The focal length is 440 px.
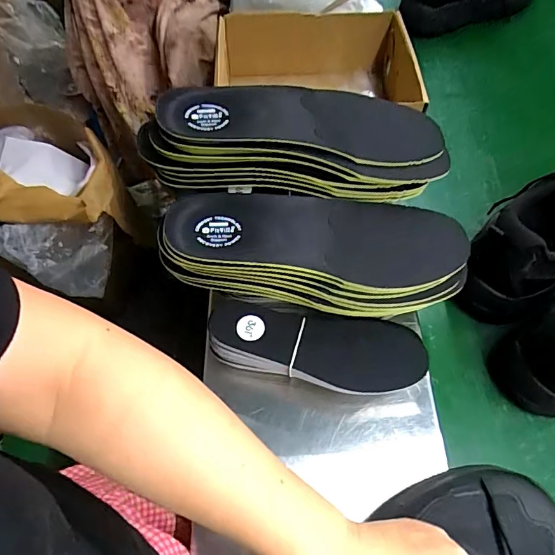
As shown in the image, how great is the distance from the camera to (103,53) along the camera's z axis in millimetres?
946

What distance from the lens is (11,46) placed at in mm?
1121

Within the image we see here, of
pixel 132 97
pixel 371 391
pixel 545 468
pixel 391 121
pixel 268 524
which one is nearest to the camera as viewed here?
pixel 268 524

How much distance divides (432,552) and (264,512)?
0.093m

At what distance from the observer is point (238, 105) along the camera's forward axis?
0.428 m

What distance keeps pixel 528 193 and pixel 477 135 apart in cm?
25.7

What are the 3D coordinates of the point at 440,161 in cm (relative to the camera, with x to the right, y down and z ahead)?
(17.1, -12.2, 46.0)

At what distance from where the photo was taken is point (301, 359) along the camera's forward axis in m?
0.413

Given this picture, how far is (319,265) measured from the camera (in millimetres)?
398

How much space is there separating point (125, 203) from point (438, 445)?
35.63 inches

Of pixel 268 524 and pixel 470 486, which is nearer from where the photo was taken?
pixel 268 524

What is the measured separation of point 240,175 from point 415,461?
1.093 ft

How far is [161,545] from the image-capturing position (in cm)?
34.4

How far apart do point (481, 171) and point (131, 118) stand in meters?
0.757

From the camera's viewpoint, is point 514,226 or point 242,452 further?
point 514,226

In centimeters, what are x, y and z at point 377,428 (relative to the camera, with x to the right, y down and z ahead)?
(10.0, 15.0, 43.7)

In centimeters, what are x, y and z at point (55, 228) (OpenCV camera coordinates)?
(-46.3, -10.2, 91.9)

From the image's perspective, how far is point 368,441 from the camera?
0.431 meters

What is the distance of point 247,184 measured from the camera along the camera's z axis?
0.474 meters

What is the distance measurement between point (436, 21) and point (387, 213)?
0.562 metres

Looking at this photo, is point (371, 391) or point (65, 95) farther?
point (65, 95)

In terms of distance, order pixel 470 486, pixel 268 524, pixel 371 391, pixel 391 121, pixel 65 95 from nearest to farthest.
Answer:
pixel 268 524 < pixel 470 486 < pixel 371 391 < pixel 391 121 < pixel 65 95

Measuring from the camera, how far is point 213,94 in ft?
1.410
